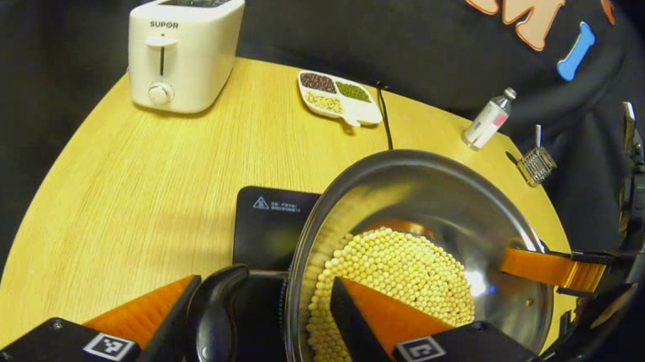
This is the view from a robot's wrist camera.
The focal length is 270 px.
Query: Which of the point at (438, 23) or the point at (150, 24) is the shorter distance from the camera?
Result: The point at (150, 24).
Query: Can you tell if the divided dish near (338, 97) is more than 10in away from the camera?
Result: Yep.
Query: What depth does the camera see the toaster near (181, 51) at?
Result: Approx. 9.5in.
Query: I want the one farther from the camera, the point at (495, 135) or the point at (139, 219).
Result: The point at (495, 135).
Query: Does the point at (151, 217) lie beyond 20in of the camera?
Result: Nope.
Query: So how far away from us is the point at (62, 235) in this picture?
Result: Approx. 6.4in.
